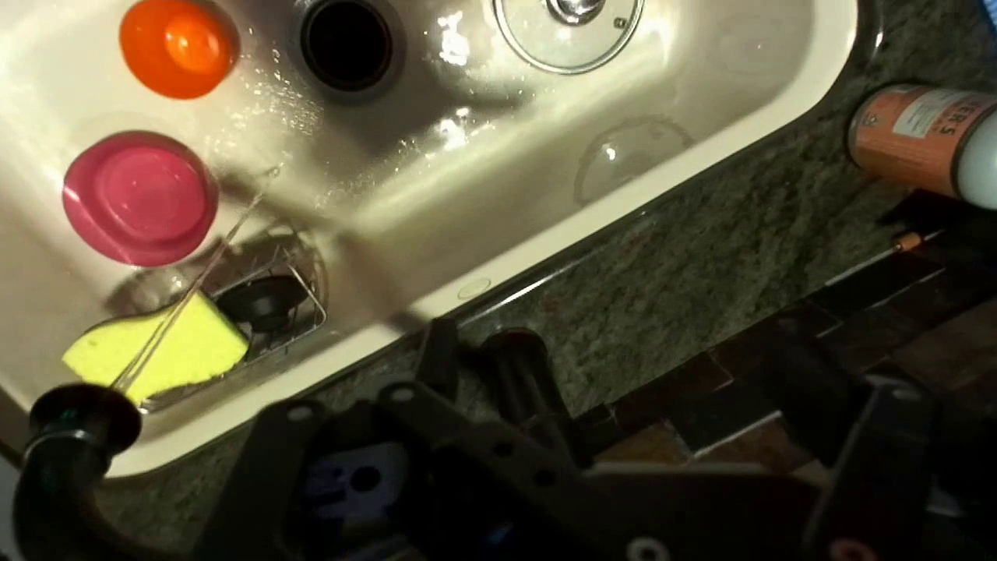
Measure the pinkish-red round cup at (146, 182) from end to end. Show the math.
Real size ≈ 12.7 cm
Opposite edges: (108, 257), (170, 138)
Size in pixels = √((170 − 108)² + (257 − 138)²) = 134 px
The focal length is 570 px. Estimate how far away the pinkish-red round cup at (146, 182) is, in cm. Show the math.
Depth = focal length × real size ÷ size in pixels = 570 × 12.7 ÷ 134 = 54.0 cm
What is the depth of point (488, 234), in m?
0.519
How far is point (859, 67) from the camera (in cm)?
42.7
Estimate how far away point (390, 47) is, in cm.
56.5
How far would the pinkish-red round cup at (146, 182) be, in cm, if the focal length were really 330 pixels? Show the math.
Depth = focal length × real size ÷ size in pixels = 330 × 12.7 ÷ 134 = 31.3 cm
